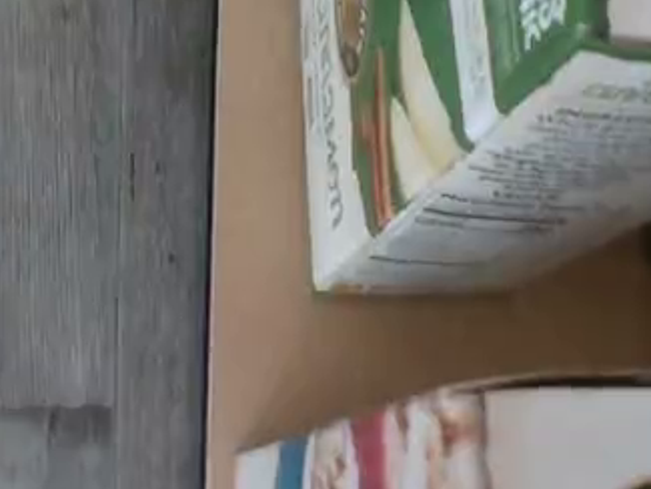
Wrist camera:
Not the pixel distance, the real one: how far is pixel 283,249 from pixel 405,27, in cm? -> I get 12.6 cm.
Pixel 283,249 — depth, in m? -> The depth is 0.362 m.
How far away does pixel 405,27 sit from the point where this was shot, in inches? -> Maybe 9.7 in.
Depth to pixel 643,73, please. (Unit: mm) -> 176 mm, roughly.
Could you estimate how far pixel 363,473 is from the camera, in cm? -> About 19.8 cm from the camera.
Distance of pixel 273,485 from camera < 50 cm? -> Yes.
